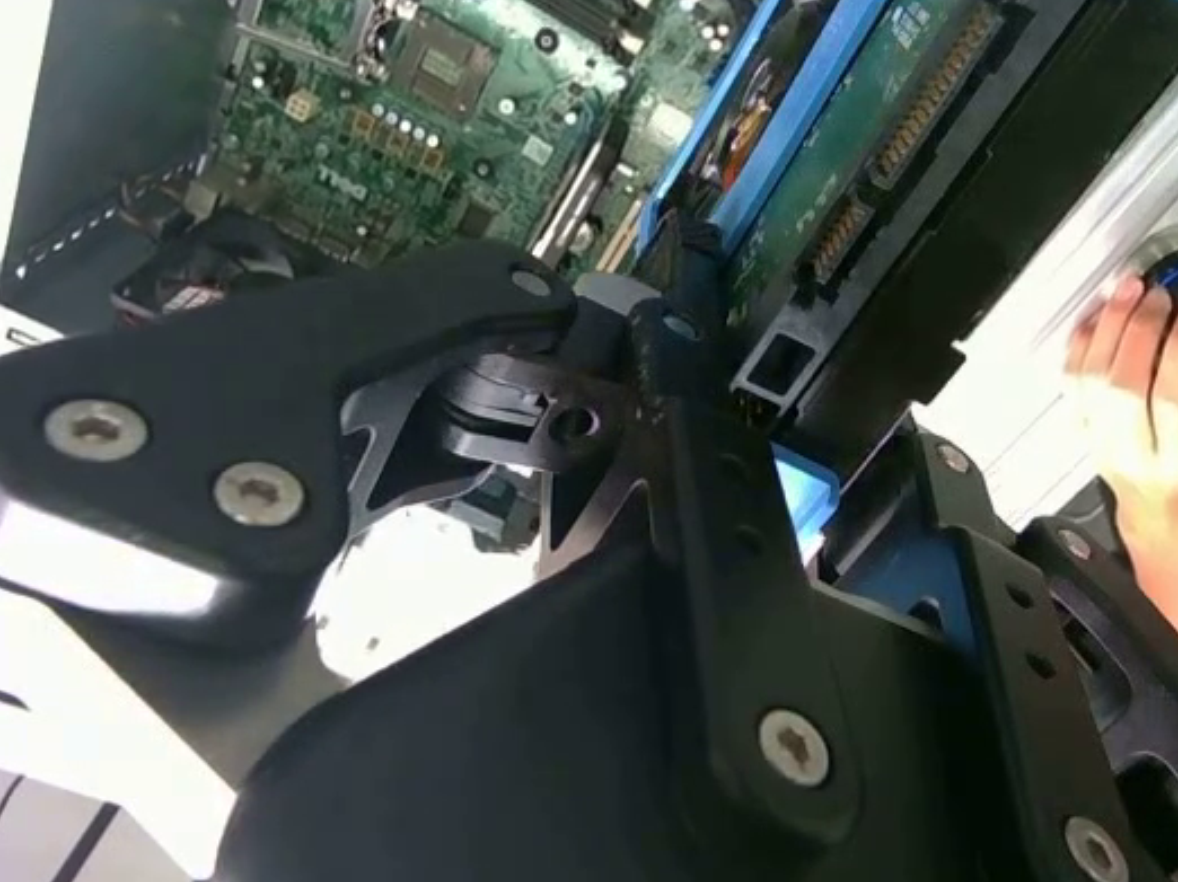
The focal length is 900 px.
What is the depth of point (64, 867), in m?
1.149
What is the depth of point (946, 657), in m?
0.089
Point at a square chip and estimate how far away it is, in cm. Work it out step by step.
Pixel: (445, 68)
Edges: (401, 46), (482, 86)
Apparent size = sqrt((482 - 401)^2 + (86 - 46)^2) = 90 px
Real size ≈ 4.2 cm
Depth = focal length * real size / apparent size = 900 * 4.2 / 90 = 42.0 cm
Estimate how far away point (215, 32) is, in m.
0.411
